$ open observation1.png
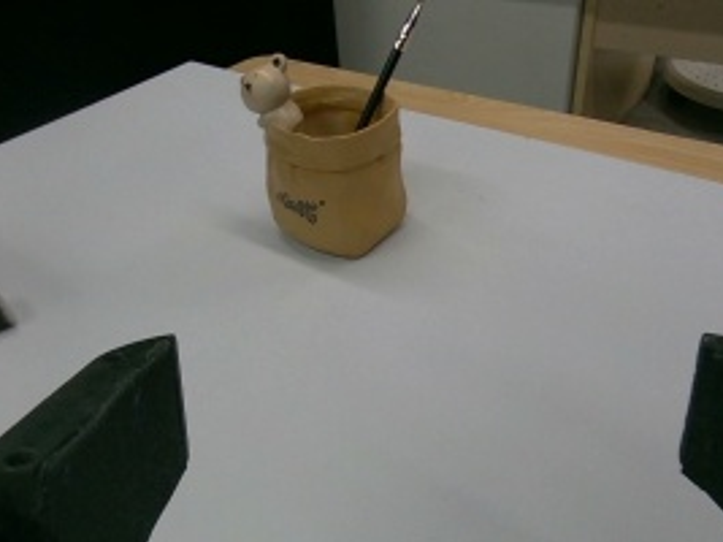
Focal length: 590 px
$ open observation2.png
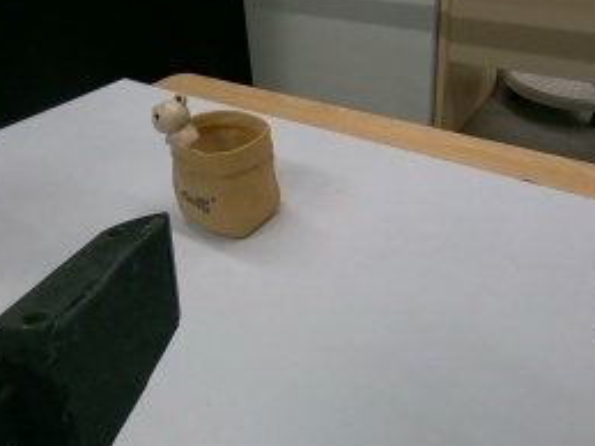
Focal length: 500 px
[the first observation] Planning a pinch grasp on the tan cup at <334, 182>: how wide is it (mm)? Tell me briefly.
Best guess: 75 mm.
